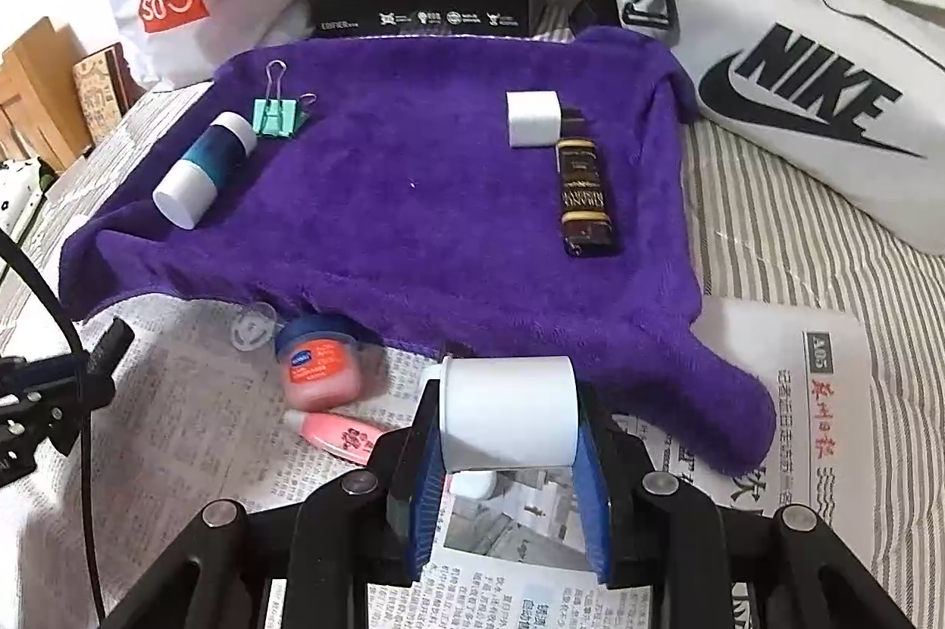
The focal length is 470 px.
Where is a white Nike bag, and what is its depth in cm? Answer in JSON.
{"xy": [842, 50], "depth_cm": 17.8}
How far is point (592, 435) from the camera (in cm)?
9.2
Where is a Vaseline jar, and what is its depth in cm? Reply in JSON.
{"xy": [323, 364], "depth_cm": 17.1}
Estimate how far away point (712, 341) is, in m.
0.186
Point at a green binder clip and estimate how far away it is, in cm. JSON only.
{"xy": [277, 114], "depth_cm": 27.8}
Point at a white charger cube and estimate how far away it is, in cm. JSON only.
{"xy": [533, 119], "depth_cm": 24.4}
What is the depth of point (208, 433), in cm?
17.1
